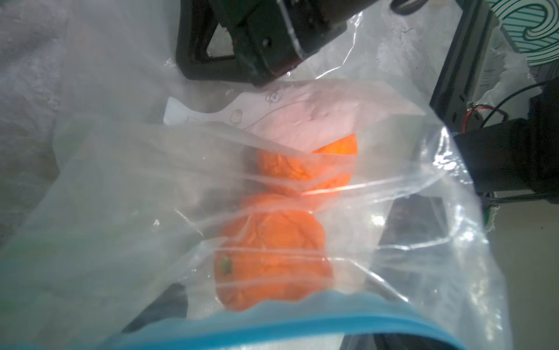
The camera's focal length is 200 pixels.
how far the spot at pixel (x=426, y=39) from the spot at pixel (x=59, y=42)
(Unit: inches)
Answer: 14.5 in
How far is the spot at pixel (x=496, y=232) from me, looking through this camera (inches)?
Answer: 9.7 in
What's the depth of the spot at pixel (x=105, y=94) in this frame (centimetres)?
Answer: 12.8 cm
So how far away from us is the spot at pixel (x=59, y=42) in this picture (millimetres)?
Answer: 123 mm
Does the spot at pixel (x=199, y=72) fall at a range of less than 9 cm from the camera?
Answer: no
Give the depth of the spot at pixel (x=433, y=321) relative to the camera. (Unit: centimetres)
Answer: 18.9 cm
